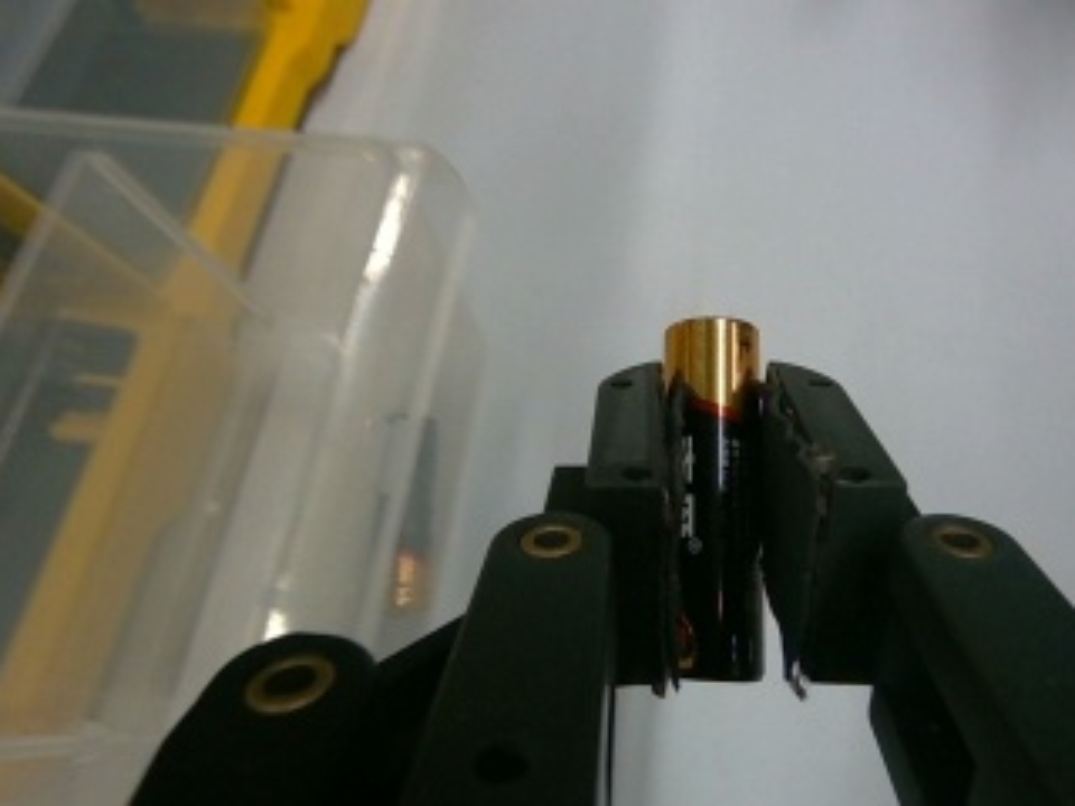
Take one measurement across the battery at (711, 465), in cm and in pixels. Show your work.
True span ≈ 4.6 cm
Edge pixels: (710, 317), (714, 679)
Apparent span = √((714 − 710)² + (679 − 317)²) = 362 px
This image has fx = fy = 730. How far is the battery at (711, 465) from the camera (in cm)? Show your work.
Distance = focal length × true span ÷ apparent span = 730 × 4.6 ÷ 362 = 9.3 cm
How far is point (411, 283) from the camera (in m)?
0.129
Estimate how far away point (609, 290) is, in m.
0.235
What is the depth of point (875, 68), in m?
0.261
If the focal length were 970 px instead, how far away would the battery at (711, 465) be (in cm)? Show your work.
Distance = focal length × true span ÷ apparent span = 970 × 4.6 ÷ 362 = 12.3 cm
